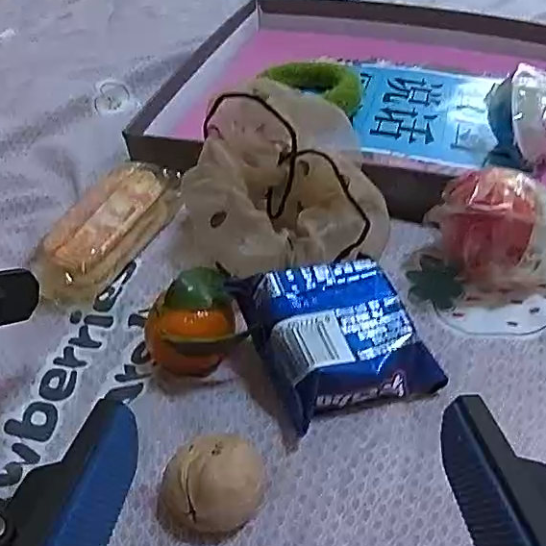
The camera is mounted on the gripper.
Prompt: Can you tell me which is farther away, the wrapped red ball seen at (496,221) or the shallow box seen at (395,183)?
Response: shallow box

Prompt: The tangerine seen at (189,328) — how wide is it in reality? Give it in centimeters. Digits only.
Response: 3.5

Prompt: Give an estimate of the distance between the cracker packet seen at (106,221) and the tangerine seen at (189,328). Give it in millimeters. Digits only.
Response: 91

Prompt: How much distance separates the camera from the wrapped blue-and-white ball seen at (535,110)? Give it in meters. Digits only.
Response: 0.297

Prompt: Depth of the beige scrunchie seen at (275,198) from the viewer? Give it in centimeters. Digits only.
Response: 27.6

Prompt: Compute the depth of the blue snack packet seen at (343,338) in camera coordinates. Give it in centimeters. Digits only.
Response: 20.7

